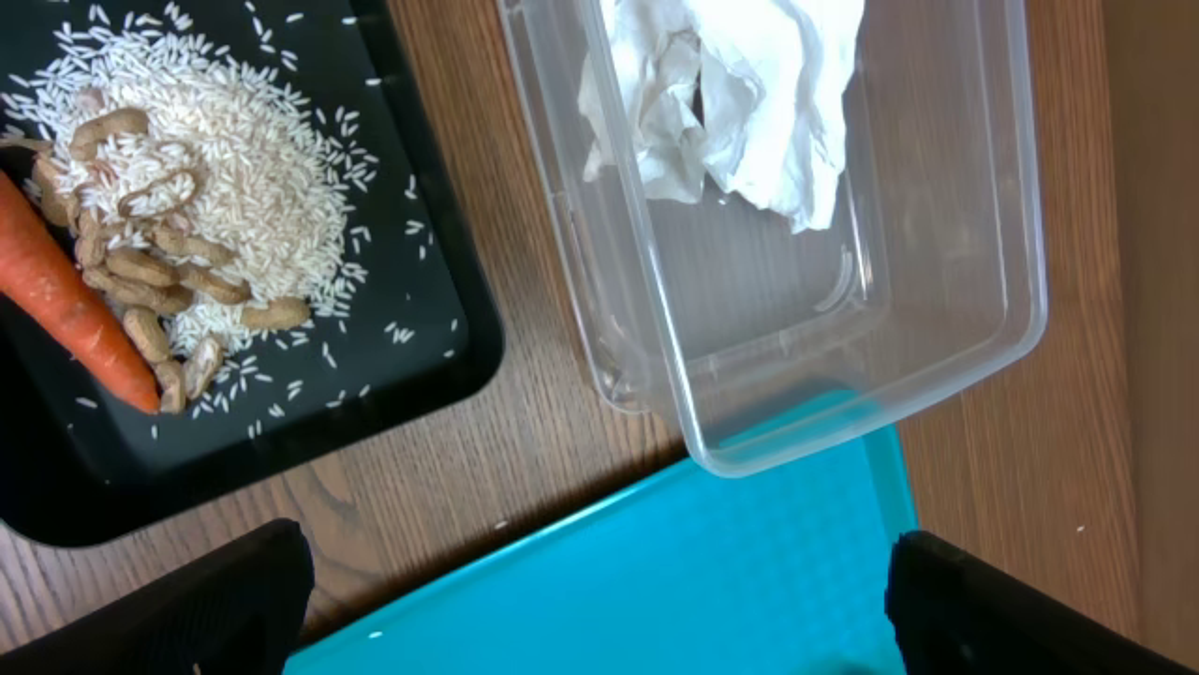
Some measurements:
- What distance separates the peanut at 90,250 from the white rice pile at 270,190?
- 65mm
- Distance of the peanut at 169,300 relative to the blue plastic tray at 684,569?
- 284mm
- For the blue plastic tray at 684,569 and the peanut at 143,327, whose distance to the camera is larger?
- the blue plastic tray
